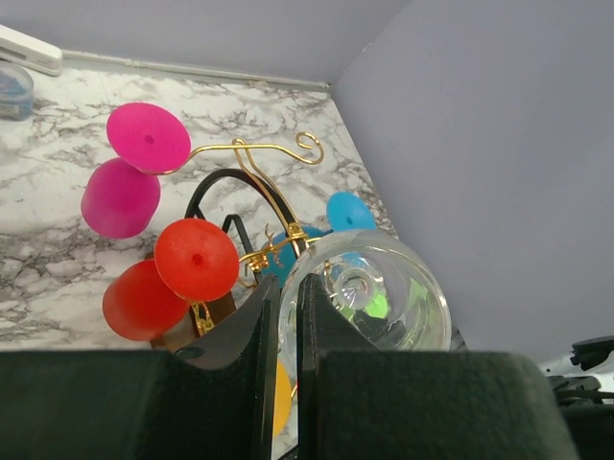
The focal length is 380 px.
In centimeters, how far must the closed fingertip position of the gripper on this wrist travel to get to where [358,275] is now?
5.5

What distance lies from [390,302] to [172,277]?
0.18m

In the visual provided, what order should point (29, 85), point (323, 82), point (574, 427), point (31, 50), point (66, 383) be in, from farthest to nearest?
point (323, 82), point (31, 50), point (29, 85), point (574, 427), point (66, 383)

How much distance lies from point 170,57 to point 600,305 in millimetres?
962

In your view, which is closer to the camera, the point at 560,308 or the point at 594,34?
the point at 594,34

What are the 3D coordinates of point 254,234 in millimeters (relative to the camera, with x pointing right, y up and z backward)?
(-104, 2, -705)

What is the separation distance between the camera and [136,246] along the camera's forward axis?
56.7 cm

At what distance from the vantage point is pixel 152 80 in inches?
27.70

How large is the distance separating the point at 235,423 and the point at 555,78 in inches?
33.88

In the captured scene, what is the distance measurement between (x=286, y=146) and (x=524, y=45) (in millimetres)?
518

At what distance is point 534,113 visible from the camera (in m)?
0.73

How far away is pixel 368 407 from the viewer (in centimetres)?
3.0

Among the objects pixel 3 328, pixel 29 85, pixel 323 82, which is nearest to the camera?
pixel 3 328

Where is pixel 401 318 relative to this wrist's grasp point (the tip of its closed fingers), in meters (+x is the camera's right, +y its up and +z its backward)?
(0.053, -0.024, -0.040)

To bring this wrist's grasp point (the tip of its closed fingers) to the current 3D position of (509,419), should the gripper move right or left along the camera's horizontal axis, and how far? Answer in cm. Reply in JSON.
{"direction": "right", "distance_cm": 2.3}

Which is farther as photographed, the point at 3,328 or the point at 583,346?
the point at 583,346

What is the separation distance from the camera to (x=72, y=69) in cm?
61.7

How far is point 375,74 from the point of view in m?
0.98

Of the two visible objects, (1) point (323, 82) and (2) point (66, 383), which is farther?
(1) point (323, 82)

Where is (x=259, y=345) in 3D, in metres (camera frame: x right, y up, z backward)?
(-0.011, -0.024, -0.081)

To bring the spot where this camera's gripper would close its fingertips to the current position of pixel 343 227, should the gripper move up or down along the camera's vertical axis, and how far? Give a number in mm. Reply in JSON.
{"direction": "up", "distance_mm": 27}

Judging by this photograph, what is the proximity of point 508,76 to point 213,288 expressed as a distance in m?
0.75

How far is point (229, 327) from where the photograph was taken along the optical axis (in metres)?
0.09

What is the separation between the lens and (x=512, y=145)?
30.54 inches

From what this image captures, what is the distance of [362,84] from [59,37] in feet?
2.26

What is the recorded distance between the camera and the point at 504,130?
2.566 feet

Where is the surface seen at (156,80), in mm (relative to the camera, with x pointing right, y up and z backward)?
(-293, 296, -711)
